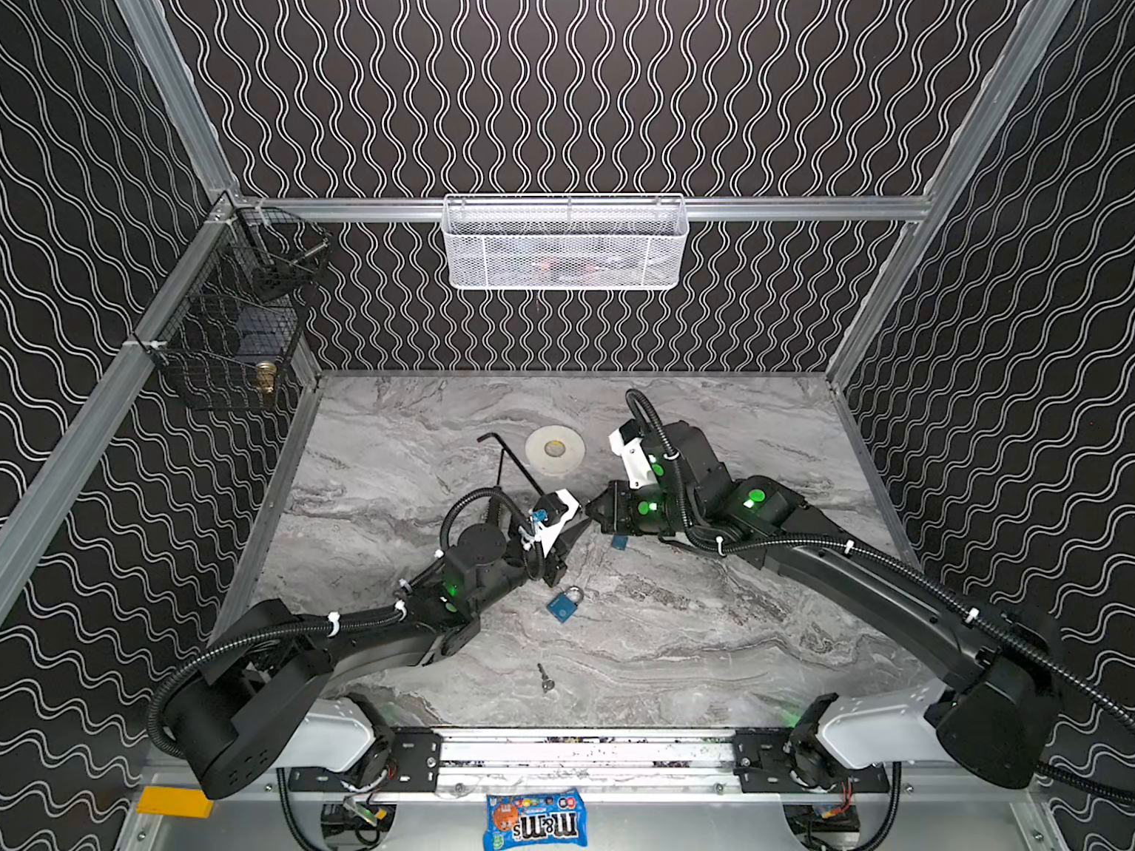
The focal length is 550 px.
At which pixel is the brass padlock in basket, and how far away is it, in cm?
(265, 369), 82.5 cm
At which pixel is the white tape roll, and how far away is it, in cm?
(556, 451), 108.8 cm
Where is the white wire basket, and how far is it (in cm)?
(592, 244), 61.7 cm
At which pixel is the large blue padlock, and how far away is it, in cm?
(565, 604), 88.9 cm
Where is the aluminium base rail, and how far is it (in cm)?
(474, 762), 76.8 cm
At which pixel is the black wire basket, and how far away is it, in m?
(231, 340), 0.952 m
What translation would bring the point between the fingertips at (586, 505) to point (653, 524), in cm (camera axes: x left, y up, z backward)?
-7.0, -0.7, 12.0
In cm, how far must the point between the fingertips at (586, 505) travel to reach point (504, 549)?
17.3
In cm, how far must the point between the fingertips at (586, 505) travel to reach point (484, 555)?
19.3
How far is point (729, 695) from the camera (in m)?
0.818
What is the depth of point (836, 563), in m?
0.491
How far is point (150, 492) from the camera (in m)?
0.762
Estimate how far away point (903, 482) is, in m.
1.032
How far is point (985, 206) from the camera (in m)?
0.844
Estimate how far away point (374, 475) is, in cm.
105.6
